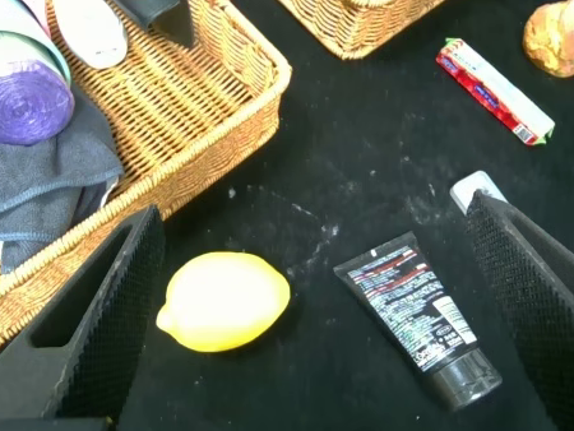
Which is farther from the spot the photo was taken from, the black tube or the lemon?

the black tube

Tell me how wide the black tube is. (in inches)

approx. 2.0 inches

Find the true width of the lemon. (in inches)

approx. 2.6 inches

